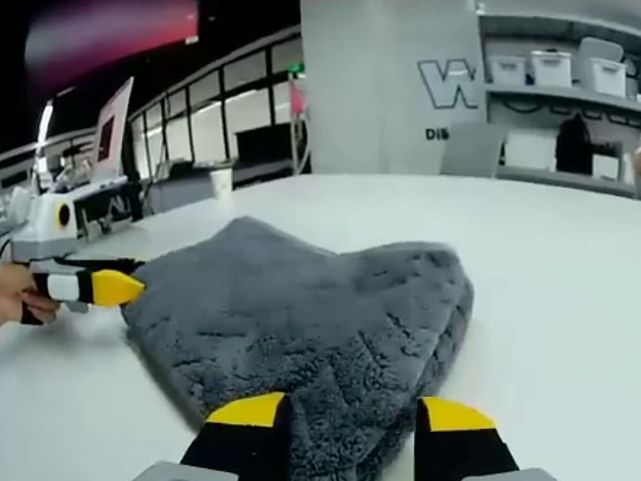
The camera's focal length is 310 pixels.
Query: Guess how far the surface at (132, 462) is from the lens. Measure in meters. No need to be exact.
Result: Roughly 0.11 meters.
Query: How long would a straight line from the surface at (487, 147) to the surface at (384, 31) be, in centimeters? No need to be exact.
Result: approx 157 centimeters
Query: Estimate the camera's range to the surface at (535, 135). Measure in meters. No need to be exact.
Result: That's 1.69 meters.
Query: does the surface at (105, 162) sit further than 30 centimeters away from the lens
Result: Yep.
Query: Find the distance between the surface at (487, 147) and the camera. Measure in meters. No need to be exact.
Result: About 1.50 meters from the camera.
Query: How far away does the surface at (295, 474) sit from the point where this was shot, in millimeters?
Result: About 80 millimeters.
